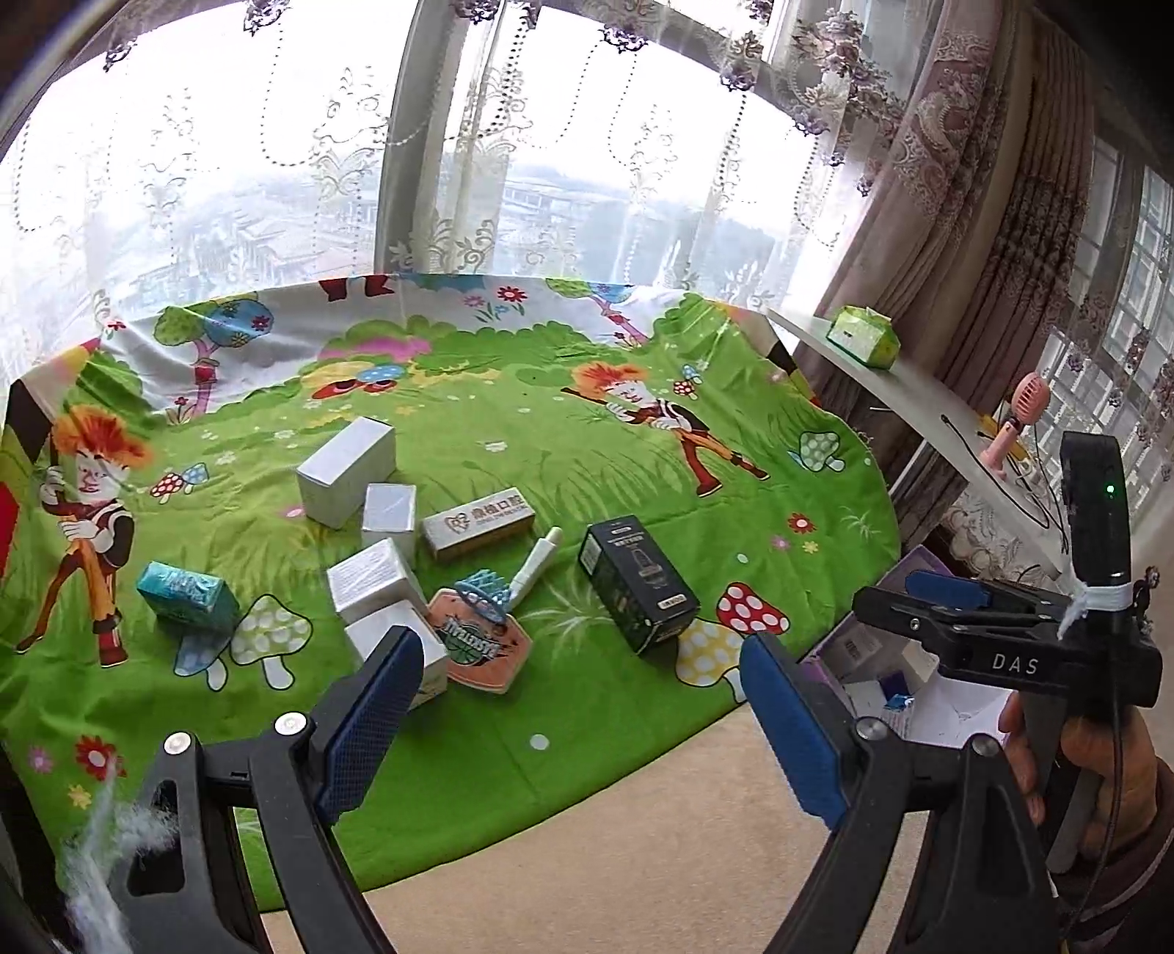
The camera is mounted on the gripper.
Prompt: Which sits in front relative to the camera, the object near (478, 638) or the white tube near (535, 557)?
Response: object near (478, 638)

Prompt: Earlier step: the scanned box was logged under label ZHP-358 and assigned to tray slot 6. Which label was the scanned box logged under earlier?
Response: ZHP-358

Prompt: need width of the black box near (636, 581)
(Unit: mm) Number only.
Response: 53

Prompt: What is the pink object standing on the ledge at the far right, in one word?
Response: Fan

Prompt: So how far is the green cartoon cloth near (513, 439) from the white tube near (535, 557)? (Unit: mm) Number only.
Response: 154

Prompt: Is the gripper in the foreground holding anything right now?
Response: No, its jaws are empty

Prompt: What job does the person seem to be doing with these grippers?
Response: Picking up or sorting small items

